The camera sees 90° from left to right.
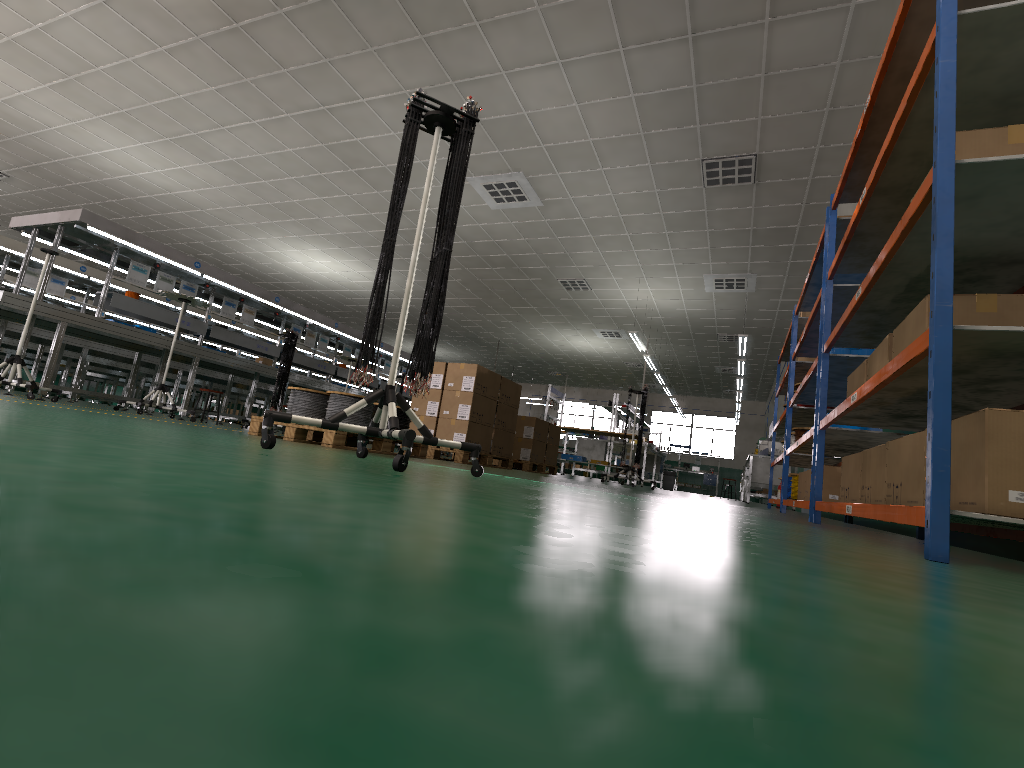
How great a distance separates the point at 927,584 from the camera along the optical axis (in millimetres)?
666

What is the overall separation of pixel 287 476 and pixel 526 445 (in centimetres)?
608.2

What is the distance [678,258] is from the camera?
874.8 cm

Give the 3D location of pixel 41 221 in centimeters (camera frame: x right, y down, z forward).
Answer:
(-507.6, -175.3, 548.2)

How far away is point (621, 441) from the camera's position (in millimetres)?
10590

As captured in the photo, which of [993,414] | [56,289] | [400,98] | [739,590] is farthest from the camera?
[56,289]

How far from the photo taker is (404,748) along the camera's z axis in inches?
5.06

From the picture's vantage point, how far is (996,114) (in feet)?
5.47

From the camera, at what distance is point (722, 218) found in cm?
727.5

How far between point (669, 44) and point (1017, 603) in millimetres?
5204

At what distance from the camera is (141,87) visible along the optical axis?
628.8 cm

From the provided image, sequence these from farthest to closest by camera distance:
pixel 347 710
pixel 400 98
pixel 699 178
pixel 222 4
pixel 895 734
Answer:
pixel 699 178
pixel 400 98
pixel 222 4
pixel 895 734
pixel 347 710

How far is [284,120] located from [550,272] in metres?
5.35

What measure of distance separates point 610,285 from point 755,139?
16.206 feet

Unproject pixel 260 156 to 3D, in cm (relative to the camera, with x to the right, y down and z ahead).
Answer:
(-370.2, -334.9, 748.0)

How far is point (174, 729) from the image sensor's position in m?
0.12

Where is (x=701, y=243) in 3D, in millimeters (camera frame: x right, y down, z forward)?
(3020, -2239, 8099)

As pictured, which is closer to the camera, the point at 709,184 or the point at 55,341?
the point at 55,341

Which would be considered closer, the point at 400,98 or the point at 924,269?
the point at 924,269

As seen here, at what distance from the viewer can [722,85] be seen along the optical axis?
491.5 cm

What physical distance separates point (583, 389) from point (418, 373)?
21575 millimetres

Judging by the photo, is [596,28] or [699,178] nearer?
[596,28]

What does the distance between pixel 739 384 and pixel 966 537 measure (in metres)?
10.81
